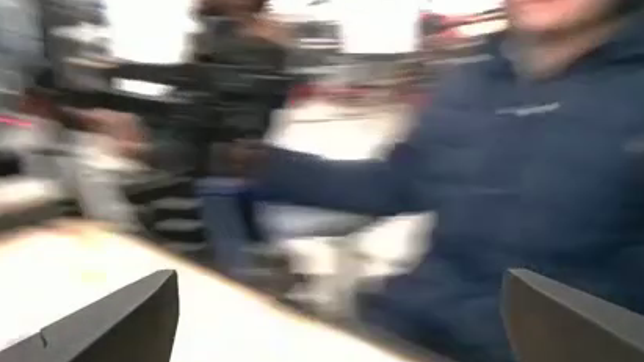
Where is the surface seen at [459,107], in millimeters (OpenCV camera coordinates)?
(147, -79, 555)

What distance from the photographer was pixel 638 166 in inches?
17.15

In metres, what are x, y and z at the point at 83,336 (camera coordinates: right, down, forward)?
(-0.034, 0.022, 0.070)

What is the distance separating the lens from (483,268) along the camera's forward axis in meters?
0.493

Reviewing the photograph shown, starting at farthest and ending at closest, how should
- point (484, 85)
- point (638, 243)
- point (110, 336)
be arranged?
point (484, 85), point (638, 243), point (110, 336)

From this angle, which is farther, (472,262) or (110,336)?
(472,262)

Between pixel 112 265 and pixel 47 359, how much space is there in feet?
1.819

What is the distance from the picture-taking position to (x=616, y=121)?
449 mm

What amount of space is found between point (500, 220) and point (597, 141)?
4.24 inches

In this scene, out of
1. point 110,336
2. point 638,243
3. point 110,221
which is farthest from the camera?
point 110,221

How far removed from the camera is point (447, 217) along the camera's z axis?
1.733 feet

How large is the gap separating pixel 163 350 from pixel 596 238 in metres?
0.448

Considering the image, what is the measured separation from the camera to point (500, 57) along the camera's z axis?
54.2 centimetres

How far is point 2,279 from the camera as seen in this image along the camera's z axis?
54.2cm

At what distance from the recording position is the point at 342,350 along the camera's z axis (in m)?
0.405

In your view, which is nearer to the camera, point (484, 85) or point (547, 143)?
point (547, 143)

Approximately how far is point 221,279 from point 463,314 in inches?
9.64

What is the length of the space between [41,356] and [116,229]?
671 mm

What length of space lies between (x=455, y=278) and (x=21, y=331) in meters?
0.412

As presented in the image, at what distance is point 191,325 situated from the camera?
1.457 feet

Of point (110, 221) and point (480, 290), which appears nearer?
point (480, 290)

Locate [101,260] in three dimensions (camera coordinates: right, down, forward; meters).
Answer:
(-0.263, 0.095, 0.587)

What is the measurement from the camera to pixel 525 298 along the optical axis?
3.88 inches
